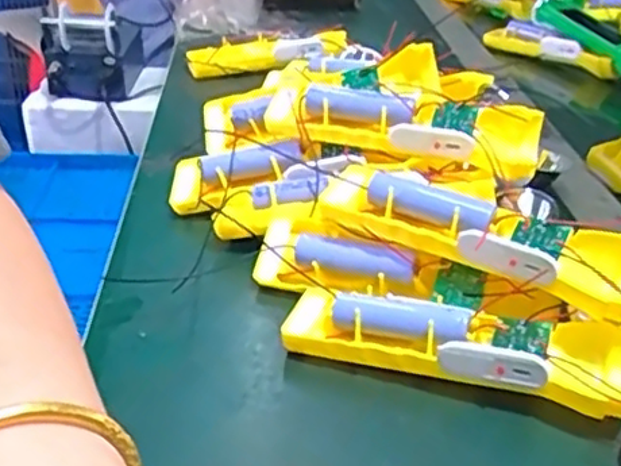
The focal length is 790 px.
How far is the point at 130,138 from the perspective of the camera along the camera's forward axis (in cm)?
111.9

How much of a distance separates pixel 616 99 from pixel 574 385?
1.780 feet

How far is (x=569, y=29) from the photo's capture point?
32.76 inches

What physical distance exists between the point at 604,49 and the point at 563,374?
21.77 inches

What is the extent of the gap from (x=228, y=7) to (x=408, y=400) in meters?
0.618

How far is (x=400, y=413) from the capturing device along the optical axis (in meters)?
0.356

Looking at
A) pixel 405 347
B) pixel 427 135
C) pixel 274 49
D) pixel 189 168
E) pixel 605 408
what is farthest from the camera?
pixel 274 49

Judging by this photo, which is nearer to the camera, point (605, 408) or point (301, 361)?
point (605, 408)

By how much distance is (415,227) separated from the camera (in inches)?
15.41

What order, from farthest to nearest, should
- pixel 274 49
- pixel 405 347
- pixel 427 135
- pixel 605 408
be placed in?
1. pixel 274 49
2. pixel 427 135
3. pixel 405 347
4. pixel 605 408

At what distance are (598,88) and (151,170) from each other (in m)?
0.481

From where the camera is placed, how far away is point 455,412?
1.171 ft

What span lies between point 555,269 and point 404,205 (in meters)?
0.084

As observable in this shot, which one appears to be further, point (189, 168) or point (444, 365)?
point (189, 168)

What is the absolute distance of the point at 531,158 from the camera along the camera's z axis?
0.461 meters

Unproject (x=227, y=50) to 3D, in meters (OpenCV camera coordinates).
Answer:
(-0.077, -0.172, 0.760)

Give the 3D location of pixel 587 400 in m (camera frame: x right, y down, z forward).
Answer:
(0.121, 0.073, 0.333)

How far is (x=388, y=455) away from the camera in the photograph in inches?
12.97

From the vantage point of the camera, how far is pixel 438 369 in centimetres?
35.7

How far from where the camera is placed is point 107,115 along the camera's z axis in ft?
3.710

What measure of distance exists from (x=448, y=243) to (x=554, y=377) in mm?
85

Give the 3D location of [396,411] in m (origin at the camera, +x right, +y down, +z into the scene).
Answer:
(0.040, 0.082, 0.358)
